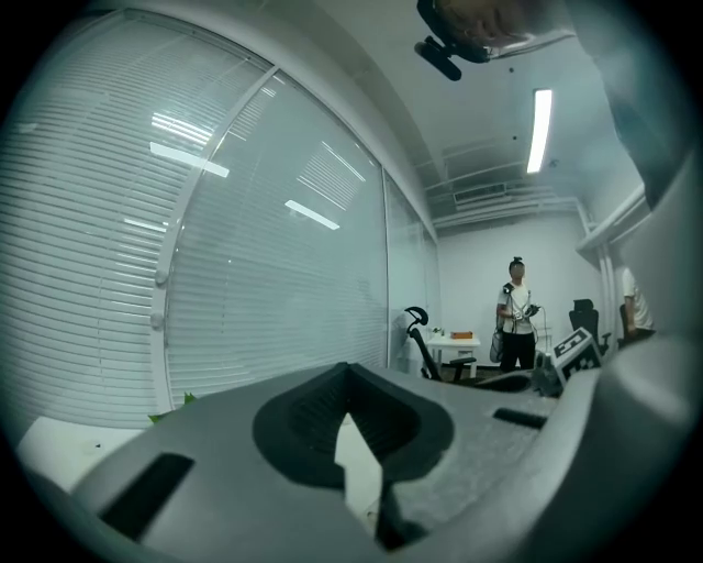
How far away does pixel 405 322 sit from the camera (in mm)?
1338

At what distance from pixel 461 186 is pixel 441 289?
1892 millimetres

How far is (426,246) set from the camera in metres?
2.156

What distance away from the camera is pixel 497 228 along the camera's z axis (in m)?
2.424

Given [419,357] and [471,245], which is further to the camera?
[471,245]

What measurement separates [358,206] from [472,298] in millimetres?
2709

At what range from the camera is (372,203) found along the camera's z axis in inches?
41.90

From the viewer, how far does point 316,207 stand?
67.4cm

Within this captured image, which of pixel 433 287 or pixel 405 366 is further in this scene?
pixel 433 287

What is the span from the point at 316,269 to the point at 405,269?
0.984 meters

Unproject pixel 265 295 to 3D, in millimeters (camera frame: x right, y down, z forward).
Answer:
(-271, 42, 481)

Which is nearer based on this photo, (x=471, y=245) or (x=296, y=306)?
(x=296, y=306)

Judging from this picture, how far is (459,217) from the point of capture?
240.4 cm

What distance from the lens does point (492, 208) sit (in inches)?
81.66

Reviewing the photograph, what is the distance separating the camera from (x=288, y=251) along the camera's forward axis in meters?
0.558

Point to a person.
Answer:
(516, 327)

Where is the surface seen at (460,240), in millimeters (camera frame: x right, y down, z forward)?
(2054, -785, 2761)

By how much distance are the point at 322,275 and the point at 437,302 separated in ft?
7.747
